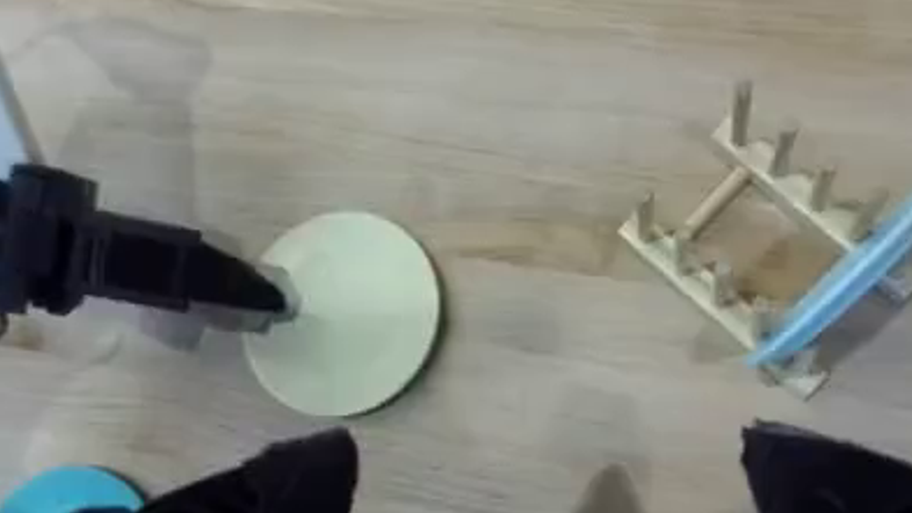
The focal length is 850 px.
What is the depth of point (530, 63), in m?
0.477
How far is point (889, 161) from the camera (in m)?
0.431
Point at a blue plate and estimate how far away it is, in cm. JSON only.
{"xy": [61, 490], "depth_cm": 48.2}
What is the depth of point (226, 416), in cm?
47.6
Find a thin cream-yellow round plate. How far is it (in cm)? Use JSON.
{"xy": [339, 358], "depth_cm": 46.8}
